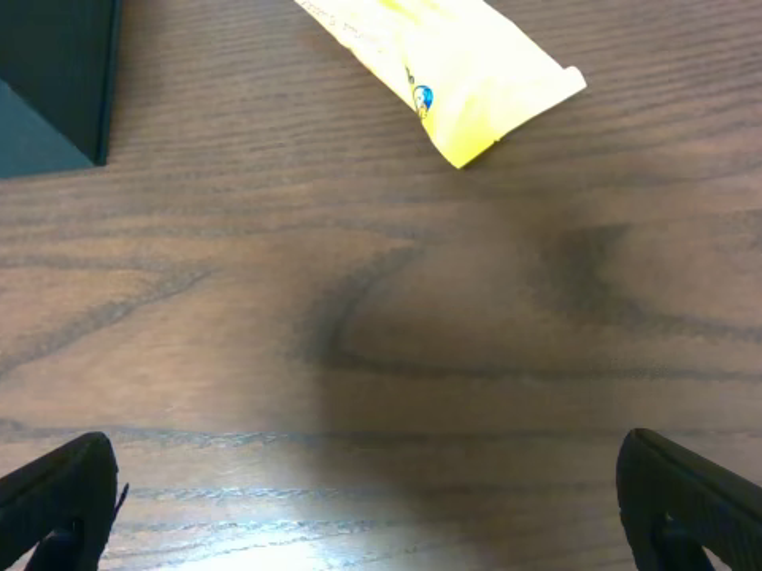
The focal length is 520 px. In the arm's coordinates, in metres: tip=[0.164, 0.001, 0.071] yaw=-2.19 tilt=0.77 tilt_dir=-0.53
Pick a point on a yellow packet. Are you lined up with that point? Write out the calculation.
Yellow packet: pixel (467, 70)
Going straight down, the gripper lands at: (380, 468)
Offset right in the image ≈ 0.034 m
Offset up in the image ≈ 0.137 m
Image right, in the arm's axes = (cos(yaw), sin(yaw)) = (cos(-2.19), sin(-2.19)) = (-0.580, -0.814)
Image up, in the arm's axes = (-sin(yaw), cos(yaw)) = (0.814, -0.580)
Move = offset right × image right + offset up × image up = 0.034 × (-0.580, -0.814) + 0.137 × (0.814, -0.580) = (0.092, -0.107) m
Target = tip + move = (0.164, 0.001) + (0.092, -0.107) = (0.256, -0.106) m
Length of the move = √(0.092² + (-0.107)²) = 0.141 m
Lined up (within 0.02 m)? 0.141 ≥ 0.02, so no
